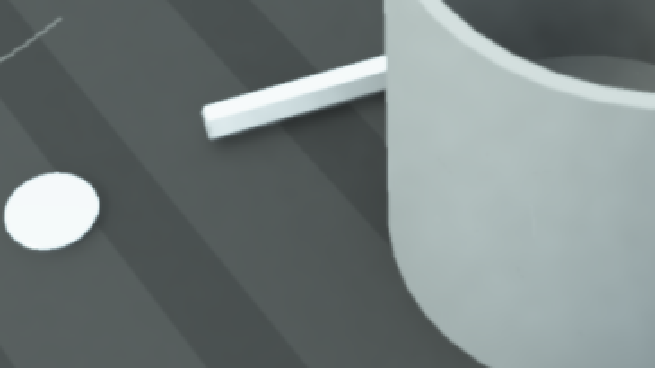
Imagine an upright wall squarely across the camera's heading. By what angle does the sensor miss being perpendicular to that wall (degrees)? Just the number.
38
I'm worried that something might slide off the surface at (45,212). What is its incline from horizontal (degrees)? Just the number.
0
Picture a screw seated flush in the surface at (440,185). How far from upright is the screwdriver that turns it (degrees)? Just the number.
90
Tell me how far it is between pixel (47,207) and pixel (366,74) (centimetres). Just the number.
7.4
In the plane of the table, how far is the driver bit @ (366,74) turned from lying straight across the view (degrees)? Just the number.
19
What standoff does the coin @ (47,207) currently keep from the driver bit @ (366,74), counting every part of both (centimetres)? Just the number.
2.7
